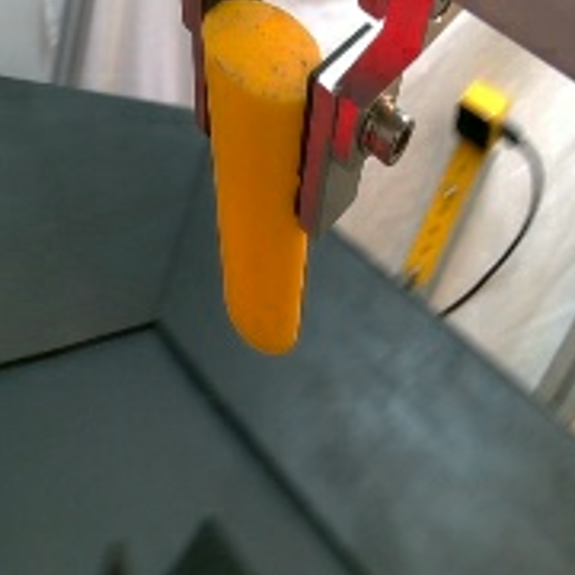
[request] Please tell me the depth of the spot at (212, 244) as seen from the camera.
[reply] 60.3 cm
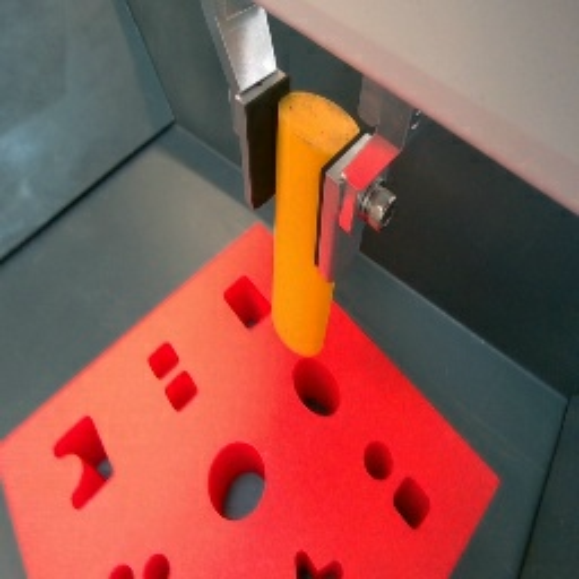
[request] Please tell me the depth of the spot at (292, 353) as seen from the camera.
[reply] 25.5 cm
